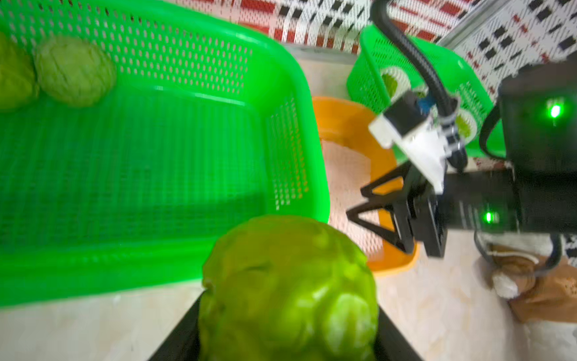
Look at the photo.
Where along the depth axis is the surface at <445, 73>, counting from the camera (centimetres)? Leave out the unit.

57.6

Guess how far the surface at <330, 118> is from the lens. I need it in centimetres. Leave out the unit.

38.2

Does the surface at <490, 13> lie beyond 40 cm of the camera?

yes

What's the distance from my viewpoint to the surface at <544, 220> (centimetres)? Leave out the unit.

17.7

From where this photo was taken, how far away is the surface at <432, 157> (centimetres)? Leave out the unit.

21.1

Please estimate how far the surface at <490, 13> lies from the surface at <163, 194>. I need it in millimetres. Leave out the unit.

832

